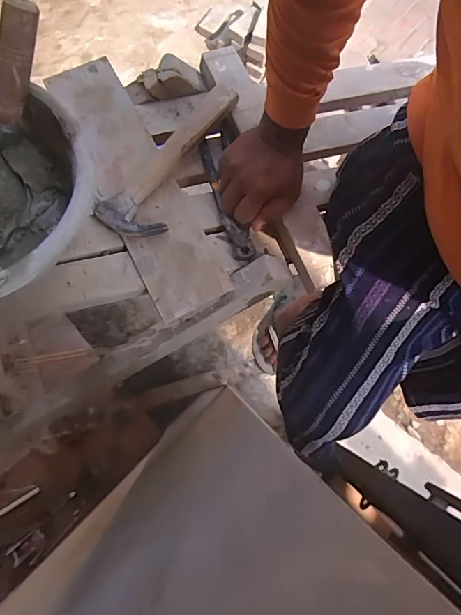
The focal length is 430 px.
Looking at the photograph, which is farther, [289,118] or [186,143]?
[186,143]

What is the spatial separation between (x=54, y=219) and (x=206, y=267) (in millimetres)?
195

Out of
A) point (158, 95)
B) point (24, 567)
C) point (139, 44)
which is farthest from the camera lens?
point (139, 44)

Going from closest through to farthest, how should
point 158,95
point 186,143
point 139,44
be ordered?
point 186,143 → point 158,95 → point 139,44

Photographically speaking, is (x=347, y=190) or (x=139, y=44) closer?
(x=347, y=190)

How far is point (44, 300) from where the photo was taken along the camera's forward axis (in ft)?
1.720

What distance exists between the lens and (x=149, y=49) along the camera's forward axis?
7.599 feet

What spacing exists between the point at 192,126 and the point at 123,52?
2250 mm

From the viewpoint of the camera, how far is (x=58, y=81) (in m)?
0.567

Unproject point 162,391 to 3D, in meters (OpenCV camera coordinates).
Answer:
(-0.173, 0.193, 1.120)

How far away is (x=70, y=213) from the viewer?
39.6 centimetres

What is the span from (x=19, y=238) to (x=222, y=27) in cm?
247.8

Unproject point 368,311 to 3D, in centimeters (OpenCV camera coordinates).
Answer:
(16.5, -0.3, 53.2)

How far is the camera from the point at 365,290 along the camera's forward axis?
52.7 cm

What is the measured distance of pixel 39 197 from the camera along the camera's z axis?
0.492 metres

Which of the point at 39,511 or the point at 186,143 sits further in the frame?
the point at 39,511

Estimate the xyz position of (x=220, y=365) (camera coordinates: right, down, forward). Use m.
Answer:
(-0.052, 0.238, 2.055)

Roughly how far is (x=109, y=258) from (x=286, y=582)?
0.453m

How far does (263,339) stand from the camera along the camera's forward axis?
3.851 ft

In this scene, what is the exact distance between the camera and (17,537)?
1.791m

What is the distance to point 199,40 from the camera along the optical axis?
2.371 meters

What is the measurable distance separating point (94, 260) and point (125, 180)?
0.115 metres

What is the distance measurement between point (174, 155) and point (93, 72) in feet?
0.653
